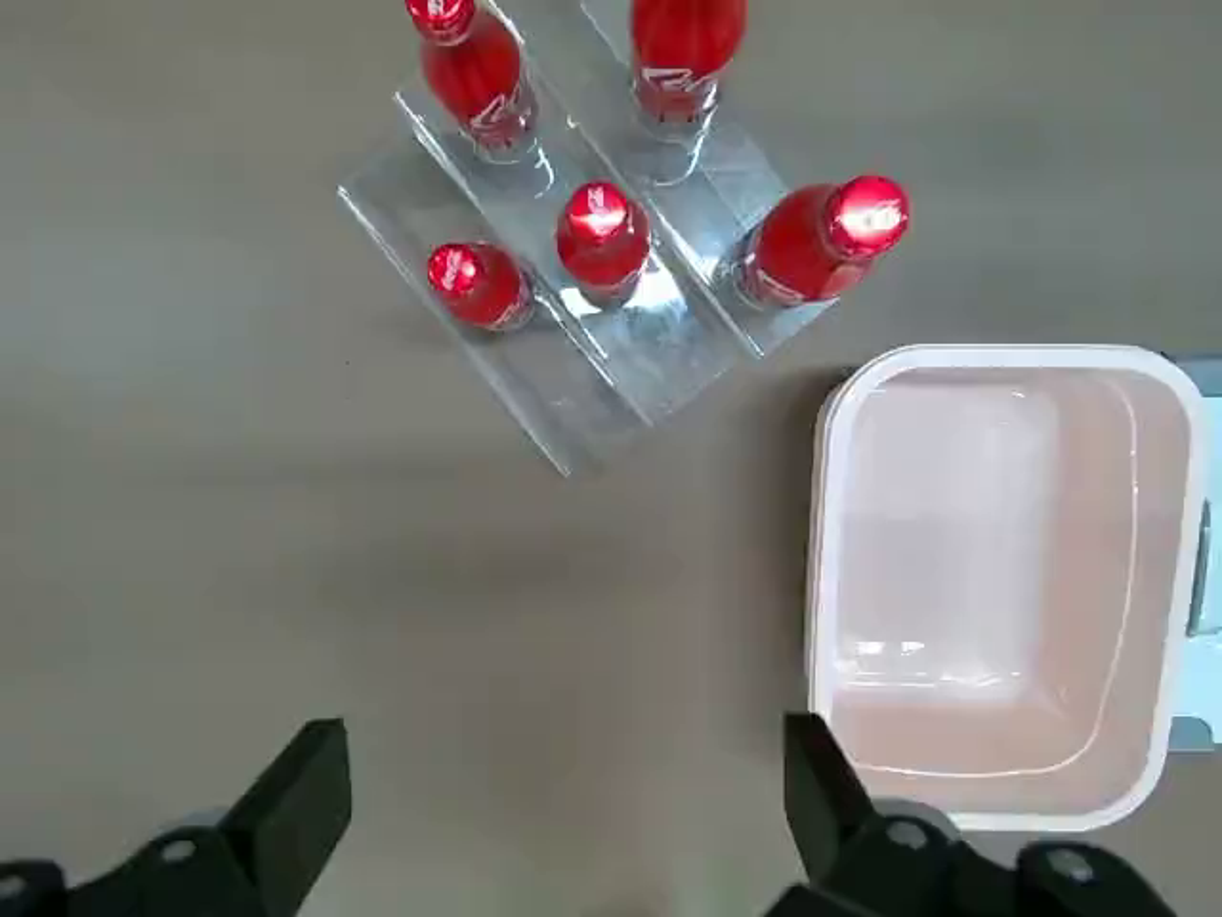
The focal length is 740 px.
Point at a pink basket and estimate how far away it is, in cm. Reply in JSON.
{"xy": [833, 554], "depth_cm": 48.2}
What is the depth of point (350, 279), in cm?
59.5
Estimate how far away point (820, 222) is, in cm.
28.7
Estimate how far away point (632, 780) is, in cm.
65.9
